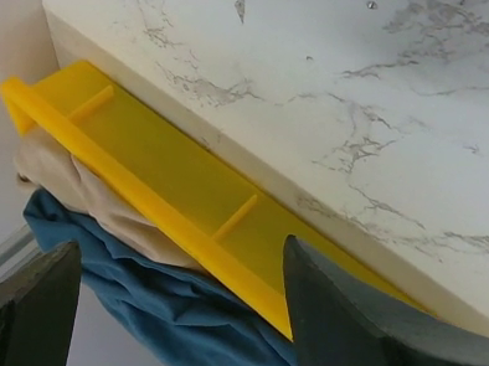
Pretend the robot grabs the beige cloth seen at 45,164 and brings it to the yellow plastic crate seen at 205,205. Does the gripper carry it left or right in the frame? right
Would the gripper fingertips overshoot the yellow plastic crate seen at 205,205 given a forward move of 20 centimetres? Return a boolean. True
